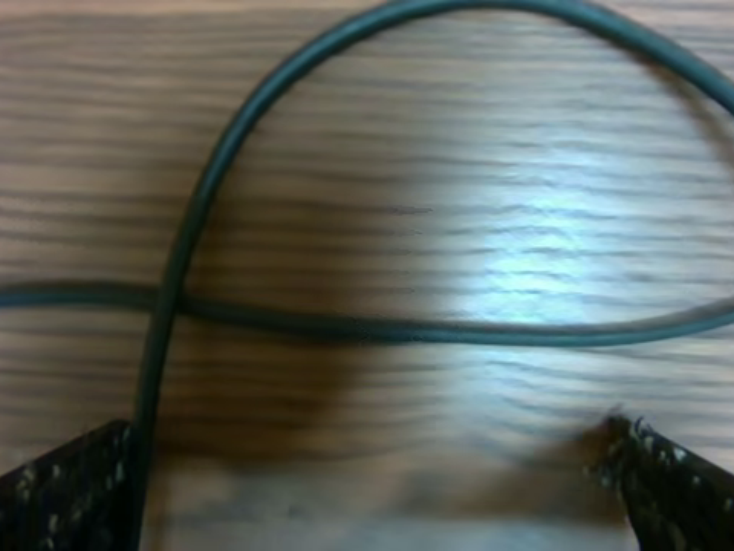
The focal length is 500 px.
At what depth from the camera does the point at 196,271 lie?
10.4 cm

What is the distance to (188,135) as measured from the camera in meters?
0.10

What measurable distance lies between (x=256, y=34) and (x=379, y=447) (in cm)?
8.9

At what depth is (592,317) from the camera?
3.91 inches

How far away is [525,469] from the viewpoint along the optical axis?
10.1cm

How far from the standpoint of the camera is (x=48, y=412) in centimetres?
10.6

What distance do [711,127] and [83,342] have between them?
0.449ft

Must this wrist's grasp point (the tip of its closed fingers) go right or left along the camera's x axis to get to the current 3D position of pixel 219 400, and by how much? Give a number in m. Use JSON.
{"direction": "left", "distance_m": 0.034}

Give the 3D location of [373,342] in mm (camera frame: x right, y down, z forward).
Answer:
(2, 14, 102)

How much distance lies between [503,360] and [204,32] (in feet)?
0.30

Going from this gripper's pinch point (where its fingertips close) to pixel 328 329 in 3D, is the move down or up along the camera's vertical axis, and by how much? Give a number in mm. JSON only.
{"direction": "up", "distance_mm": 23}

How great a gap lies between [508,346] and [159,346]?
0.07 m

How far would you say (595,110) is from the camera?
3.89 inches

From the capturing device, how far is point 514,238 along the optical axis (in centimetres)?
10.0

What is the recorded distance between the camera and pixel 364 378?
102 millimetres

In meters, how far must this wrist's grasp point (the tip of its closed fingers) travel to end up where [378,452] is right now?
0.008

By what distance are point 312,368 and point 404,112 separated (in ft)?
0.18

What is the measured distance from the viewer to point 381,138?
0.333ft

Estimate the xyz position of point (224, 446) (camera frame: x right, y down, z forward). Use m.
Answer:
(-0.030, 0.035, 0.104)

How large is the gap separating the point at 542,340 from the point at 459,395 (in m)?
0.02

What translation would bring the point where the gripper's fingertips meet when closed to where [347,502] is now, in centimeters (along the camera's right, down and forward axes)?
(-0.7, 1.3, 0.8)

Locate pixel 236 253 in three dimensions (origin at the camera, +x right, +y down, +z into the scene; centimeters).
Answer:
(-2.7, -0.5, 10.4)
